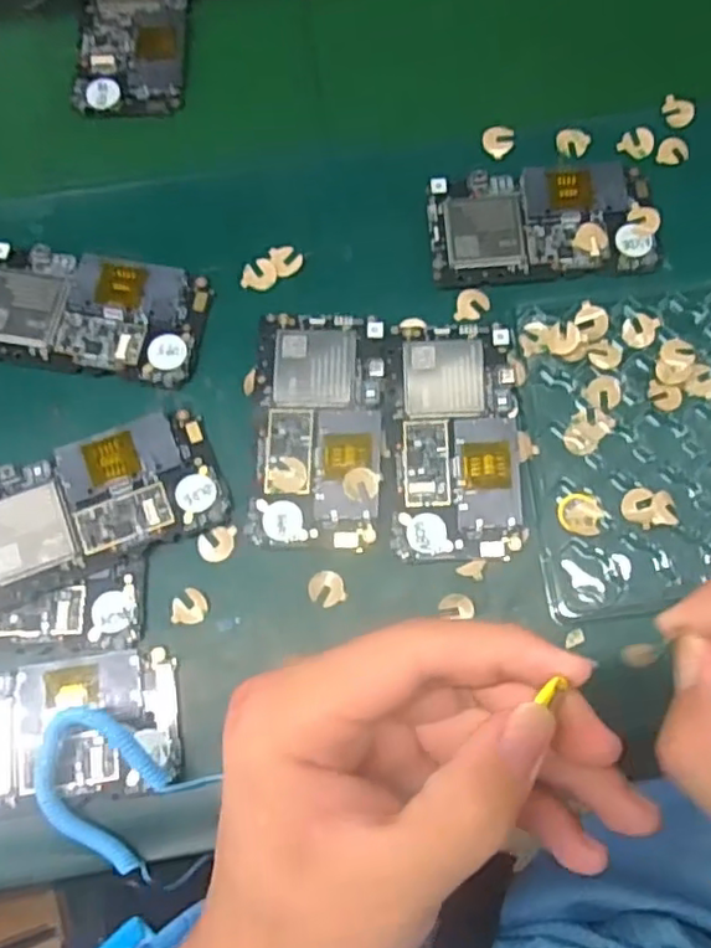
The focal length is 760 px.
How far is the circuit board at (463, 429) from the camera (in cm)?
38.9
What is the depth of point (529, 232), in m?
0.416
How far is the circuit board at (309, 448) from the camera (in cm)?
39.1
